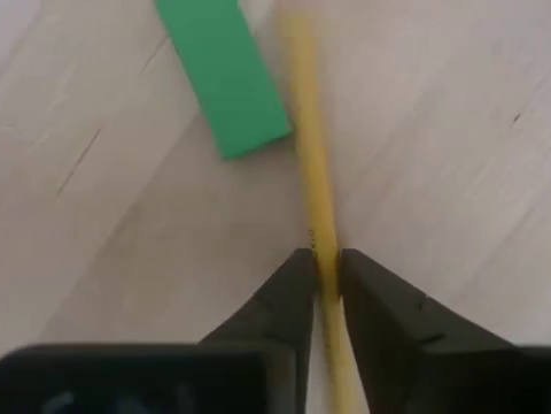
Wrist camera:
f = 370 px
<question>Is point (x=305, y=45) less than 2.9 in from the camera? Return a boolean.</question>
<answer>False</answer>
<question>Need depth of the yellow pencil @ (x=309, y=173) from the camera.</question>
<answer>3.8 in.</answer>
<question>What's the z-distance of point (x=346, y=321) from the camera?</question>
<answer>3.7 in.</answer>
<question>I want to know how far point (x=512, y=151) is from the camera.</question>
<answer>3.9 in.</answer>
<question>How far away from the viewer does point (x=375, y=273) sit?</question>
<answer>3.2 in.</answer>
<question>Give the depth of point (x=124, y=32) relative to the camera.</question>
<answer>3.6 in.</answer>
